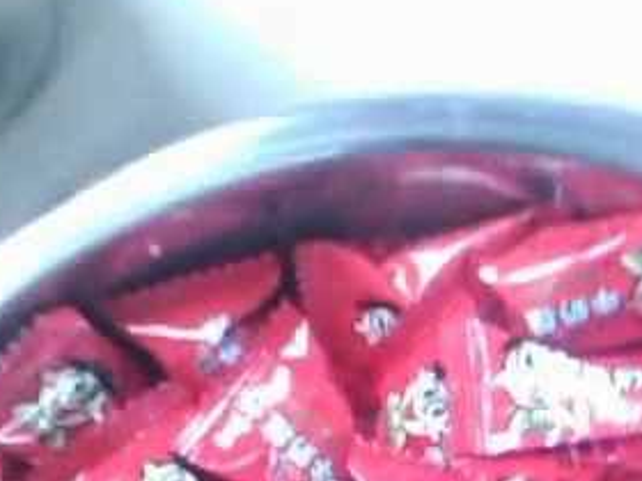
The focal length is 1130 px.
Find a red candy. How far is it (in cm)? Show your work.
Position in the image: (189, 321)
Endpoints: (187, 275), (215, 374)
Apparent size = sqrt((215 - 187)**2 + (374 - 275)**2) = 103 px
Actual size ~ 1.7 cm
Distance from the camera = focal length * actual size / apparent size = 1130 * 1.7 / 103 = 18.7 cm
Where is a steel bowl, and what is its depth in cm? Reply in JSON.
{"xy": [381, 166], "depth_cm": 17.3}
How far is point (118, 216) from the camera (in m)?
0.173
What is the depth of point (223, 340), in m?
0.186
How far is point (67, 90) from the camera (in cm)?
21.0
